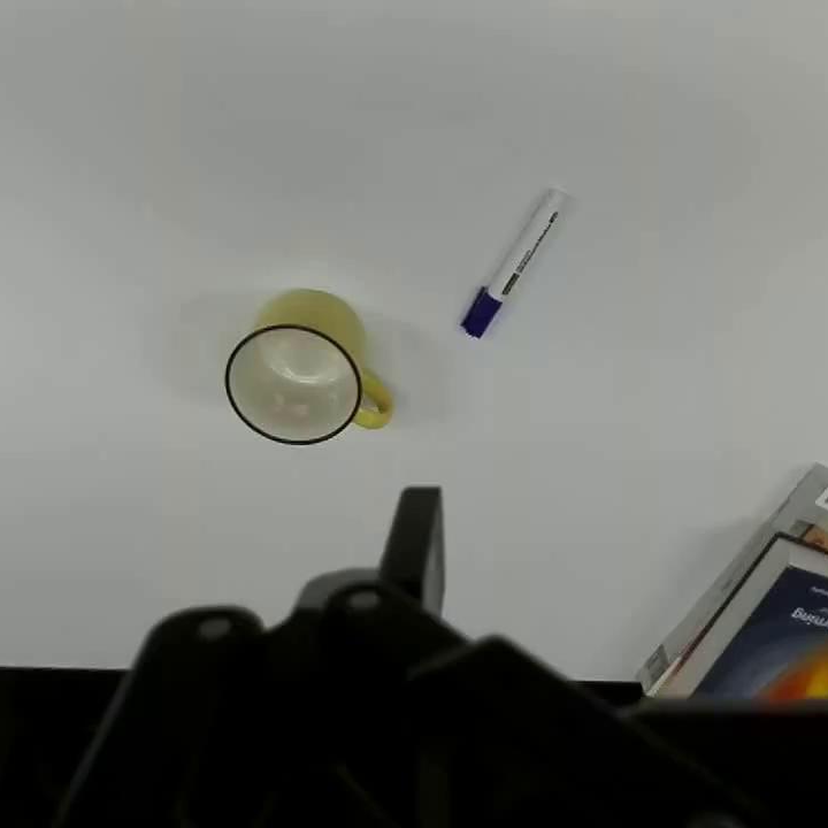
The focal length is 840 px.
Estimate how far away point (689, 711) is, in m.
0.097
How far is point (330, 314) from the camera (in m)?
0.630
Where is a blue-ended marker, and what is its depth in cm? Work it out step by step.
Location: (493, 294)
Edge pixels: (467, 333), (563, 192)
Apparent size = √((563 - 467)² + (333 - 192)²) = 171 px
Actual size ≈ 13.2 cm
Distance from the camera = focal length × actual size / apparent size = 840 × 13.2 / 171 = 64.8 cm
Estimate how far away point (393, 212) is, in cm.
63.1
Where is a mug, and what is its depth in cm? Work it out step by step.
Location: (299, 377)
Edge pixels: (271, 300), (326, 439)
Apparent size = √((326 - 271)² + (439 - 300)²) = 149 px
Actual size ≈ 11.1 cm
Distance from the camera = focal length × actual size / apparent size = 840 × 11.1 / 149 = 62.6 cm
